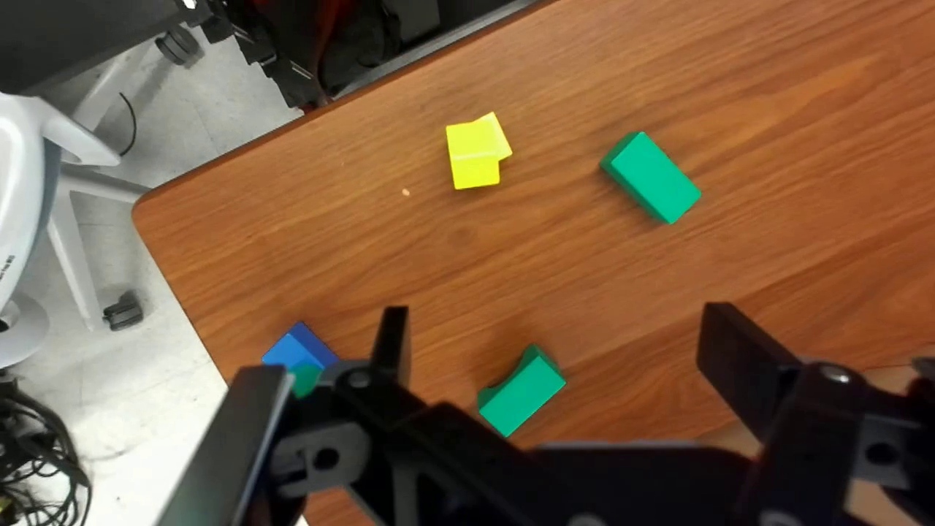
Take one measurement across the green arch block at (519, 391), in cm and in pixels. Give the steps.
Real size ≈ 3.2 cm
Edges: (506, 377), (537, 410)
Size in pixels = √((537 − 506)² + (410 − 377)²) = 45 px
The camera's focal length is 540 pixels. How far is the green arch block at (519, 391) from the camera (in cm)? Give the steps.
Depth = focal length × real size / size in pixels = 540 × 3.2 / 45 = 38.4 cm
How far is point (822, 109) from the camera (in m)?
0.38
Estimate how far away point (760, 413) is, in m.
0.13
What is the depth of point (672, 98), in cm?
37.8
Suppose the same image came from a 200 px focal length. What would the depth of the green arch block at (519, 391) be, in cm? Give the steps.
Depth = focal length × real size / size in pixels = 200 × 3.2 / 45 = 14.2 cm
